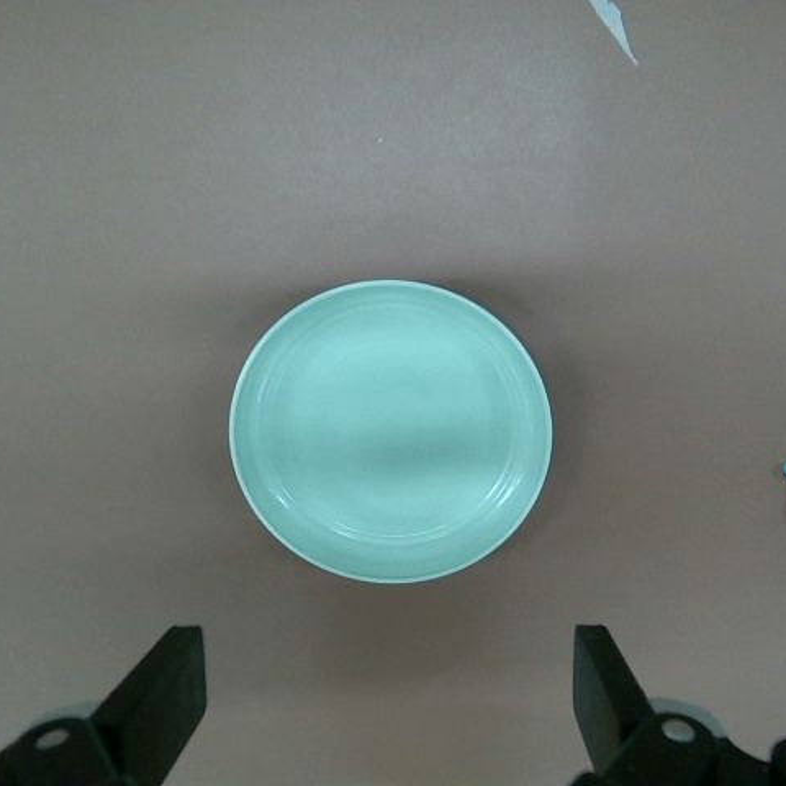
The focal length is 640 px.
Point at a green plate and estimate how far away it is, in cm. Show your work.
Location: (390, 426)
Edge pixels: (230, 431), (551, 431)
Size in pixels = 551 - 230 = 321 px
Real size ≈ 19.6 cm
Depth = focal length × real size / size in pixels = 640 × 19.6 / 321 = 39.1 cm
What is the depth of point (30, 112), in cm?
35.7
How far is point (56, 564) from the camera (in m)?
0.44
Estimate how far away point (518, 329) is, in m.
0.40
